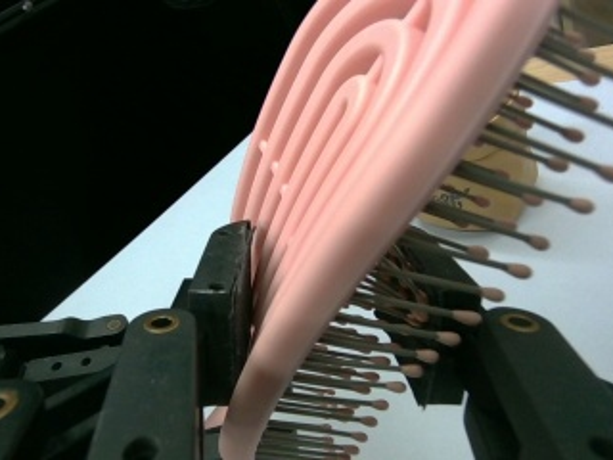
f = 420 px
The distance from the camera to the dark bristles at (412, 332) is 3.1 inches.
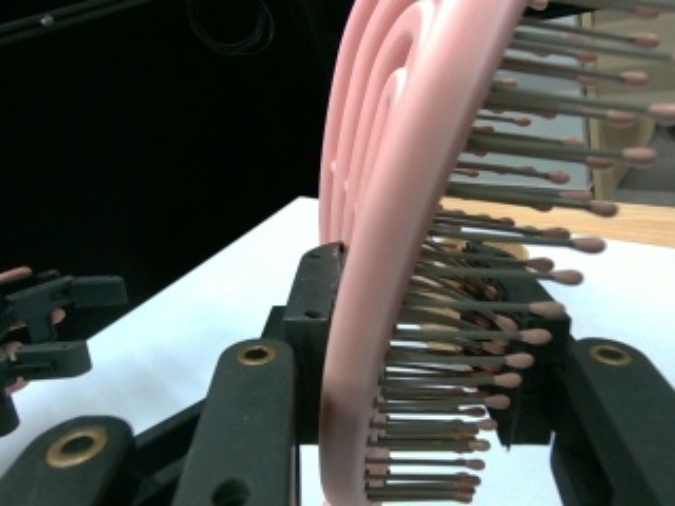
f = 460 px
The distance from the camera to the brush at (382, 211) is 2.1 inches.
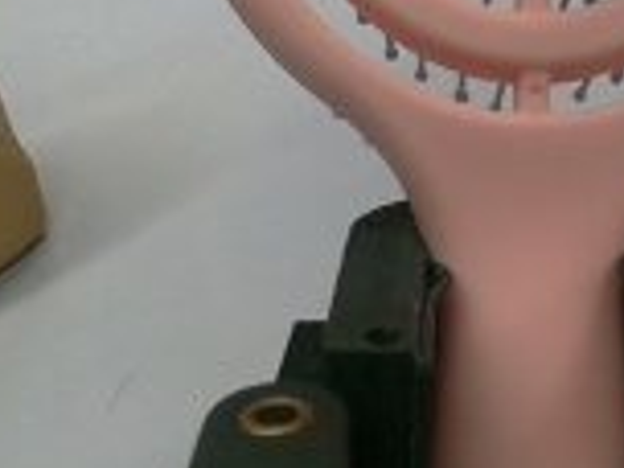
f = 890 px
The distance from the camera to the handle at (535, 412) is 3.2 inches.
